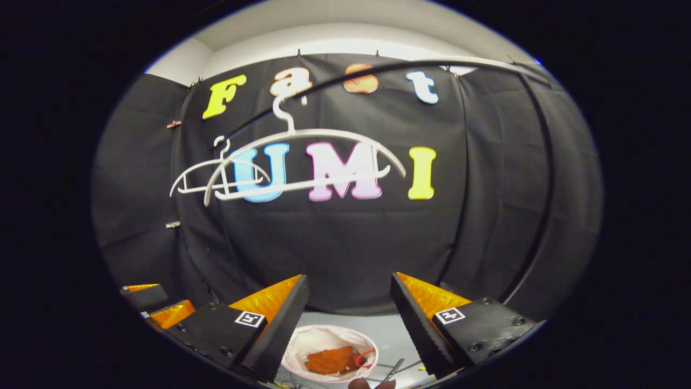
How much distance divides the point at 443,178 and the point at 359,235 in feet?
2.01

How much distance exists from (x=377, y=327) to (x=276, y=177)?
151.9 centimetres

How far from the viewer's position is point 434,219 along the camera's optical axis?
936 millimetres

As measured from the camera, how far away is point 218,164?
749mm

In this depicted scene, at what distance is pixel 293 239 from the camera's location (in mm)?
866

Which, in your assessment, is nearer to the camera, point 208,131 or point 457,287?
point 208,131

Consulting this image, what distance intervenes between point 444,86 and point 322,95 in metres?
0.87

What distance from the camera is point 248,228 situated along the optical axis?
0.85 m

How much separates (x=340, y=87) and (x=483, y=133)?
940 millimetres

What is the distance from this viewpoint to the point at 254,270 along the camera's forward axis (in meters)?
0.90

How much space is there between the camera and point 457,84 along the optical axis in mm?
841

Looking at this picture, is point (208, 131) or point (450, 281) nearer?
point (208, 131)

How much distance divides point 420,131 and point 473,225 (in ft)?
2.47

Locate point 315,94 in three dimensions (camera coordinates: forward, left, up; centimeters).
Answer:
(76.2, 16.7, 63.2)

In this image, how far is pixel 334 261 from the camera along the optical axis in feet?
3.00

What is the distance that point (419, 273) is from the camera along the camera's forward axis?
3.348ft

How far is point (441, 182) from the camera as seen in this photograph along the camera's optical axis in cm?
90.6

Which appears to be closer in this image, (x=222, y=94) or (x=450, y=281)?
(x=222, y=94)

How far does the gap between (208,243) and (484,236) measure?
5.640ft

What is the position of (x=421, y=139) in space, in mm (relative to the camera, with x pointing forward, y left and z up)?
(856, -419, 378)

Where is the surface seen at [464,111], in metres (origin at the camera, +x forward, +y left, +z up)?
(0.877, -0.840, 0.706)
